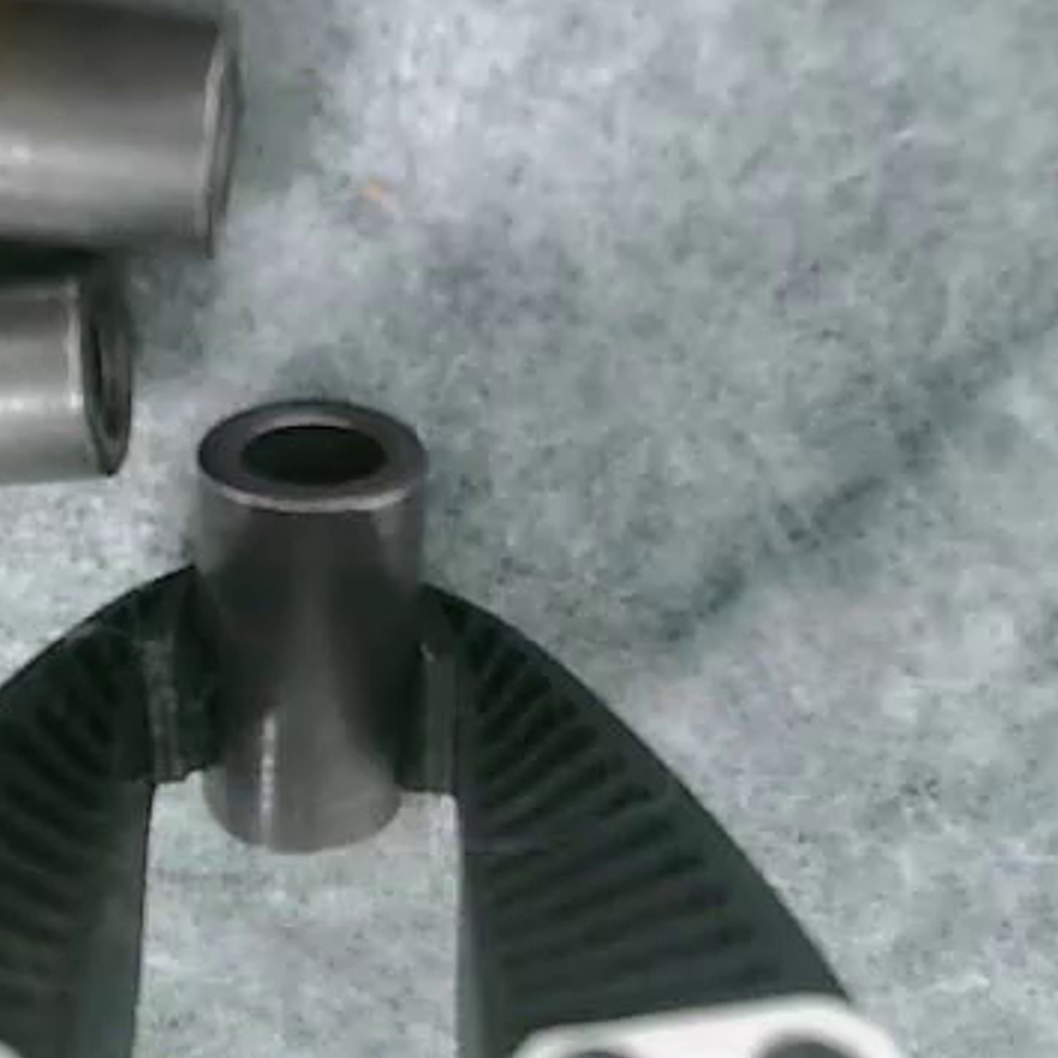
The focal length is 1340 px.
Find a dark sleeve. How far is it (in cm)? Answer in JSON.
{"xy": [311, 537], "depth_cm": 9.9}
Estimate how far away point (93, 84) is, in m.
0.09
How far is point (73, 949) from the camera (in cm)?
8.4
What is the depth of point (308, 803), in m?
0.11
